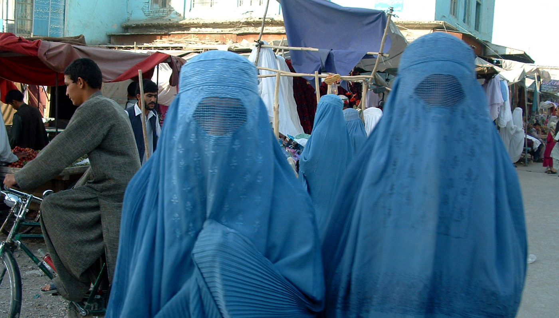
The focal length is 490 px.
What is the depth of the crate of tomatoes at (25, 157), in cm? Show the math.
Opposite edges: (11, 150), (38, 151)
Real size ≈ 30.7 cm
Apparent size = √((38 - 11)² + (151 - 150)²) = 27 px
Depth = focal length × real size / apparent size = 490 × 30.7 / 27 = 557.1 cm
